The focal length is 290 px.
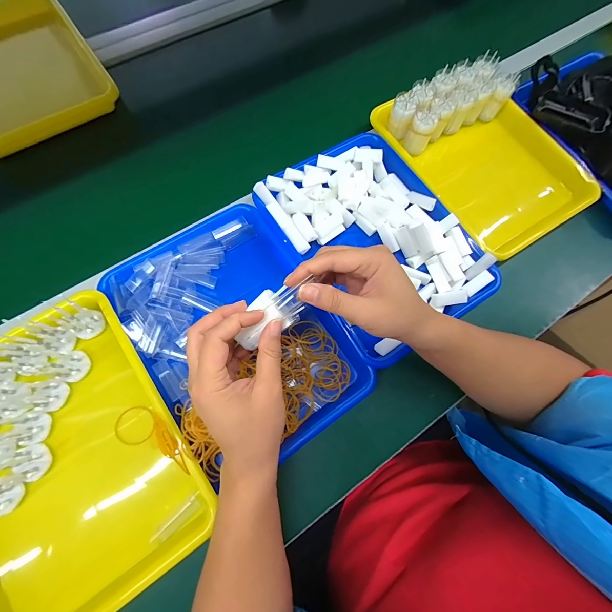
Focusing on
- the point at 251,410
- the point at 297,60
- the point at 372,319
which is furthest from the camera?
the point at 297,60

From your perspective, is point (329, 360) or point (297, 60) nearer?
point (329, 360)

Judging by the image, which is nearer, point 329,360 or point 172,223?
point 329,360

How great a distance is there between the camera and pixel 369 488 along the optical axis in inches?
16.62

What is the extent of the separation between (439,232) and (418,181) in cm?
10.0

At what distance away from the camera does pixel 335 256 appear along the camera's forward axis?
0.276 m

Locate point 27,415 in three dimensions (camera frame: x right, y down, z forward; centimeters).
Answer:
(-32.1, 12.7, 33.1)

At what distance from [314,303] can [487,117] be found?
530mm

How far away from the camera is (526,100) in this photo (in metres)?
0.510

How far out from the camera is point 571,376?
1.073ft

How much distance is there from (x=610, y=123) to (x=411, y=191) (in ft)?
1.048

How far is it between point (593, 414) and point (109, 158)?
0.789 metres

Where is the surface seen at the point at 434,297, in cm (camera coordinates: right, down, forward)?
(18.2, -1.3, 40.4)

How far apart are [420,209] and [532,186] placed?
270 mm

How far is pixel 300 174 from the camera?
0.448 meters

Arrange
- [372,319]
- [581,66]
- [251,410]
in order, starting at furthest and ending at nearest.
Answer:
[581,66]
[372,319]
[251,410]

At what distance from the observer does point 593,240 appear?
0.468 meters

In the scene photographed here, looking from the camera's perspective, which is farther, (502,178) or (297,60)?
(297,60)

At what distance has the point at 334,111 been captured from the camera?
63.7 cm

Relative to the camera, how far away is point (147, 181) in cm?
56.4

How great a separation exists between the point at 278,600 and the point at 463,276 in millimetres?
436

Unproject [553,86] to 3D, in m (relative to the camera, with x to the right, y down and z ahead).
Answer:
(0.417, -0.368, 0.481)

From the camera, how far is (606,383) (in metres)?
0.300
